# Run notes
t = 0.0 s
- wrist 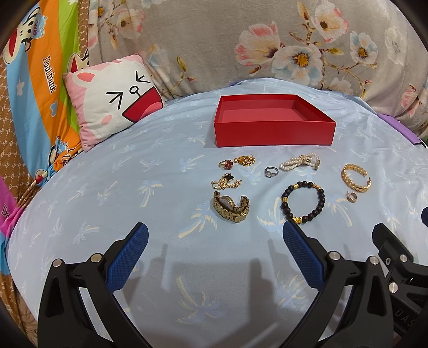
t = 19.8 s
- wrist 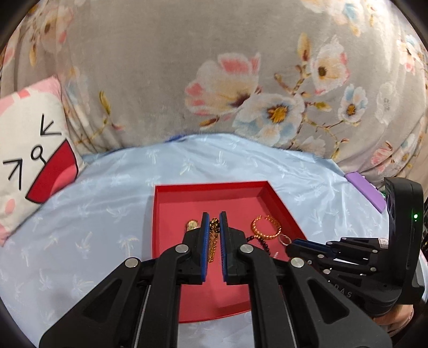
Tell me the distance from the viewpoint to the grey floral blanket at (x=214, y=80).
345 mm from the camera.

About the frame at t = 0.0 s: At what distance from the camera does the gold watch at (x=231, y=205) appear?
It's 172 mm away.

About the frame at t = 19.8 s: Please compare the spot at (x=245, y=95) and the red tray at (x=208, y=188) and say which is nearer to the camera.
Looks like the red tray at (x=208, y=188).

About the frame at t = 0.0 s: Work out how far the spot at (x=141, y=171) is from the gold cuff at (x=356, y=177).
About 367 mm.

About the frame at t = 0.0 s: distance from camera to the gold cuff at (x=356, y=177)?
Its depth is about 190 mm.

